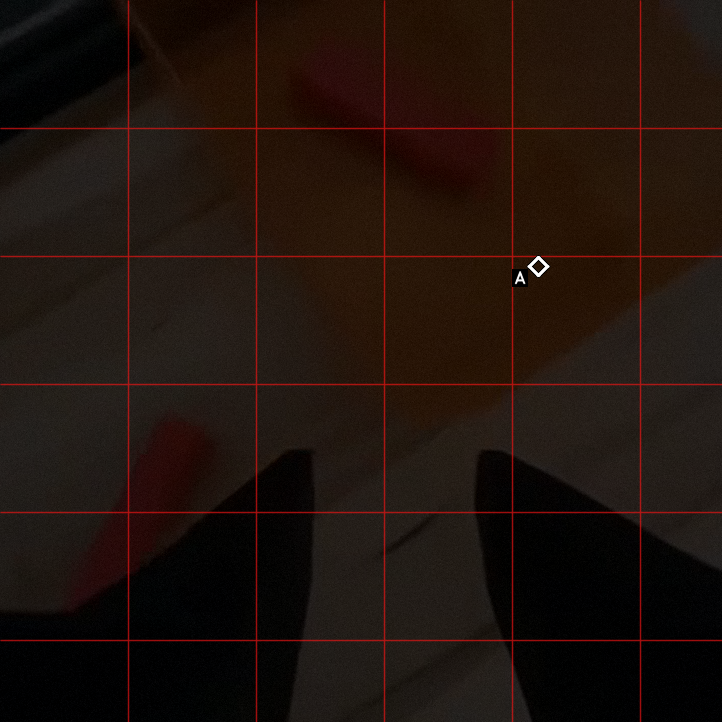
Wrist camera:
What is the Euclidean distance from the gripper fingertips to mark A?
Something like 15.0 cm.

